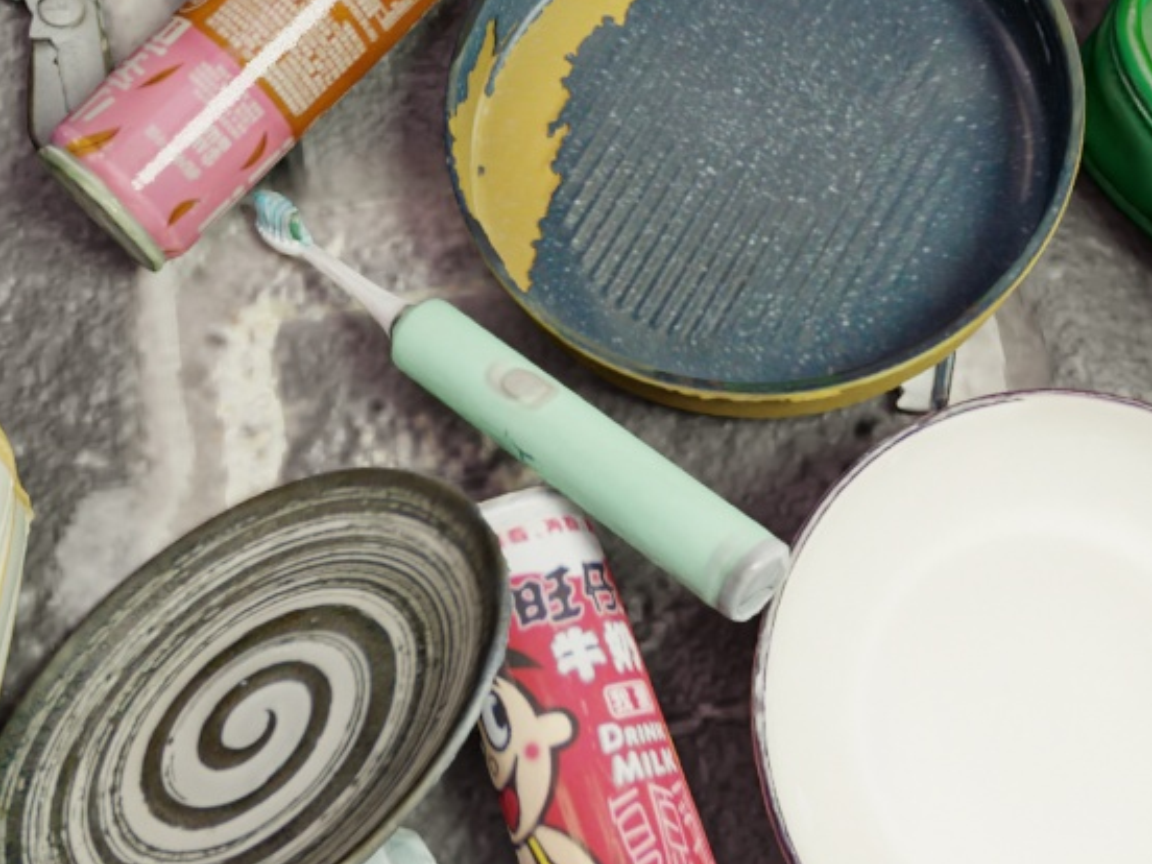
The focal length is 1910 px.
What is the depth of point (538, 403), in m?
0.566
